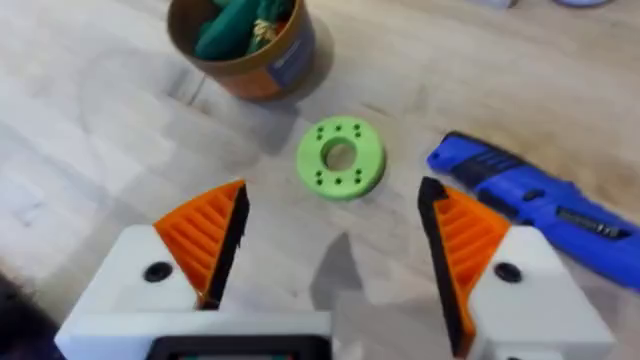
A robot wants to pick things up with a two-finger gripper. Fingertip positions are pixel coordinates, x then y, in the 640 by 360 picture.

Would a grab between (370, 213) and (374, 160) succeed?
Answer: No

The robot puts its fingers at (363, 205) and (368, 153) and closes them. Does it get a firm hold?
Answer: No

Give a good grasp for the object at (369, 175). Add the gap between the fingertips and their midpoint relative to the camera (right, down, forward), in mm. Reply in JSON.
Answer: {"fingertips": [[328, 213], [339, 155]], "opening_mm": 62, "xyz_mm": [10, 9, 373]}

